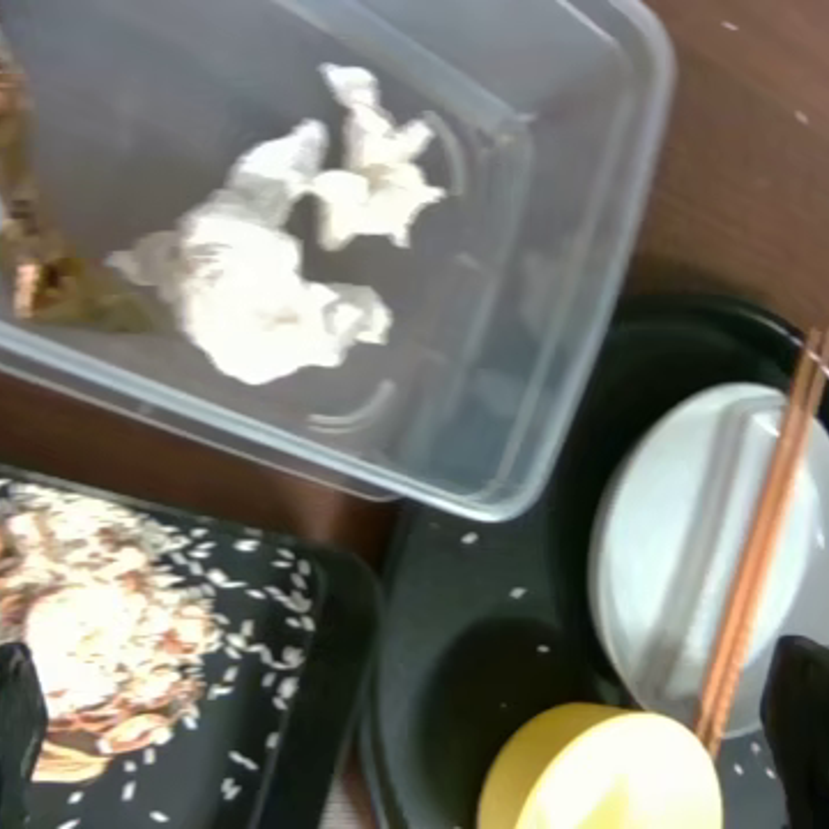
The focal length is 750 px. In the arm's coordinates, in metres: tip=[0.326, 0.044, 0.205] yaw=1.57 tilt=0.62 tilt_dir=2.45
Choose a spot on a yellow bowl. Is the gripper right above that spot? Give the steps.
Yellow bowl: at (599, 767)
Going straight down, the gripper lands at: (180, 505)
Gap right in the picture ~ 0.177 m
Gap up in the picture ~ -0.121 m
Picture right, in the arm's axes = (cos(yaw), sin(yaw)) = (cos(1.57), sin(1.57)) = (0.001, 1.000)
Picture up, in the arm's axes = (-sin(yaw), cos(yaw)) = (-1.000, 0.001)
Move = gap right * picture right + gap up * picture up = 0.177 * (0.001, 1.000) + (-0.121) * (-1.000, 0.001) = (0.121, 0.177) m
Target = tip + move = (0.326, 0.044) + (0.121, 0.177) = (0.447, 0.221) m
Distance to move = sqrt(0.121**2 + 0.177**2) = 0.214 m
Lined up (within 0.02 m)? 0.214 >= 0.02, so no
